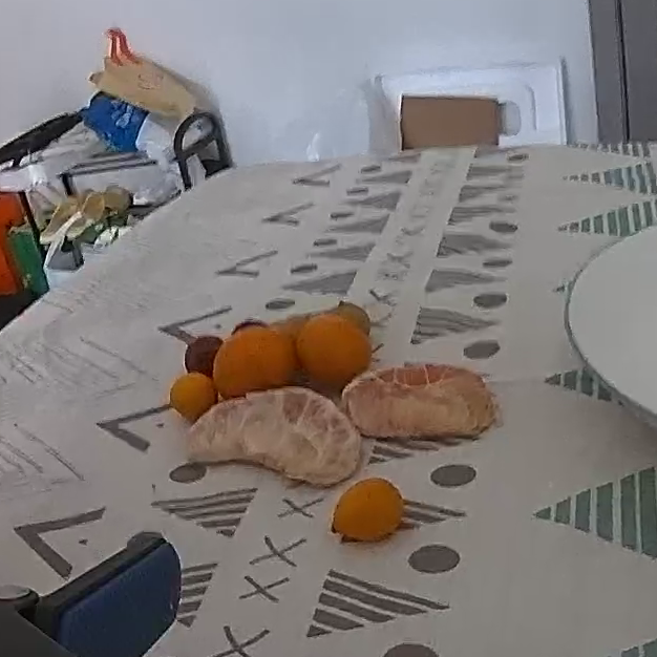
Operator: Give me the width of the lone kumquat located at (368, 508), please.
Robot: ~3 cm
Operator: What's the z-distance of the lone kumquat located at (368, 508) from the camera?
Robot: ~30 cm
